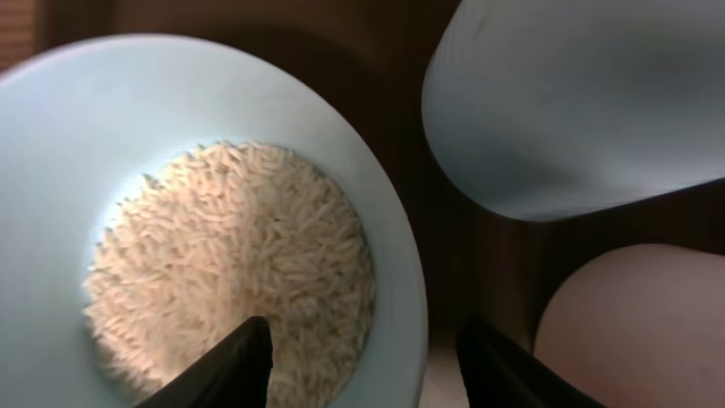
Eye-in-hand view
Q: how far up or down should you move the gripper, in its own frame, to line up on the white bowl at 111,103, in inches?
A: 2.1in up
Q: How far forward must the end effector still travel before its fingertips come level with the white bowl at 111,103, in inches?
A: 0.9in
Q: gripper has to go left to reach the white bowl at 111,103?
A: yes
